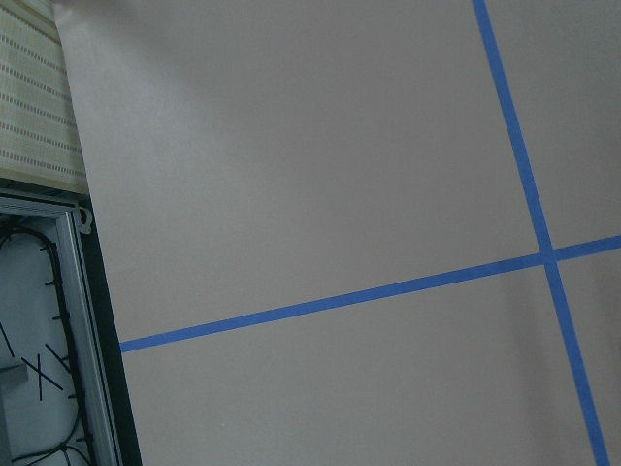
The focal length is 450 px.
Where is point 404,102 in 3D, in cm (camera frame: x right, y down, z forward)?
(8.1, -11.6, 39.4)

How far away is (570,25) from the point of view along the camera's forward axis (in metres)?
0.371

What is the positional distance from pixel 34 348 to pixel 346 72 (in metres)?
1.288

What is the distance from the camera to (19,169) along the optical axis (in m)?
1.085

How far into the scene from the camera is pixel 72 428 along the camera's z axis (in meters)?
1.261

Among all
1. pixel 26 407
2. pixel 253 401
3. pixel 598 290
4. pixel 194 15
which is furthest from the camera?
pixel 26 407

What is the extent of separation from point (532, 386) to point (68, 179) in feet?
4.093

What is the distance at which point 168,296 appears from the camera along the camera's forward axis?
0.429 m

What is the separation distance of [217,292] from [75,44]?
29.6 cm

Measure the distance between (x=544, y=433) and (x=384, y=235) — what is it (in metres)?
0.204

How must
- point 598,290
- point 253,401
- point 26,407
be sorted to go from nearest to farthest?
point 598,290 < point 253,401 < point 26,407

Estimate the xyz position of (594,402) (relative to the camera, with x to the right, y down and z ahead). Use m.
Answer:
(0.224, 0.132, 0.355)

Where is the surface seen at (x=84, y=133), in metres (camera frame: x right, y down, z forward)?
(-0.227, -0.103, 0.453)

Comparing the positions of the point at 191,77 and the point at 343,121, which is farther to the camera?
the point at 191,77

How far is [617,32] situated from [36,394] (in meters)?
1.508

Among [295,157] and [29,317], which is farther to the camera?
[29,317]

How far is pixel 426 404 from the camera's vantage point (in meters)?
0.380

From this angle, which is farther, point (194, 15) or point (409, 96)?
point (194, 15)

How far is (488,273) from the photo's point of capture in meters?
0.375

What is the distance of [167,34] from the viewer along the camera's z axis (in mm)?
442

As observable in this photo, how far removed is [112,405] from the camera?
1309mm

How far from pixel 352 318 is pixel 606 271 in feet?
0.679

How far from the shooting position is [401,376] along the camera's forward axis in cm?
38.5
